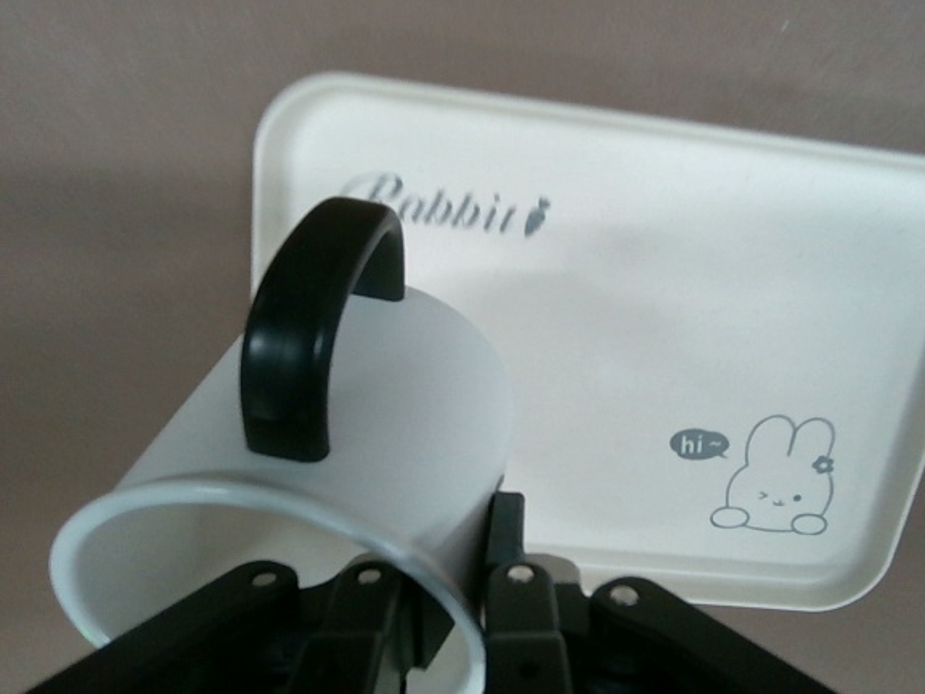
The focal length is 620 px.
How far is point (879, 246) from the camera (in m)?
0.265
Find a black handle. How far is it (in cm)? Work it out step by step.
Position in the image: (344, 251)
Edge pixels: (255, 450), (372, 205)
Span in pixels = sqrt((372 - 255)^2 + (450 - 205)^2) = 272 px
Real span: about 5.7 cm
Distance = focal length * real span / span in pixels = 620 * 5.7 / 272 = 13.0 cm
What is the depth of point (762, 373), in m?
0.281
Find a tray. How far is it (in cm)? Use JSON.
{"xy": [726, 315], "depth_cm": 27.2}
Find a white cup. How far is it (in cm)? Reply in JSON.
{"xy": [402, 489], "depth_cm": 13.2}
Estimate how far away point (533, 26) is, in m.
0.239
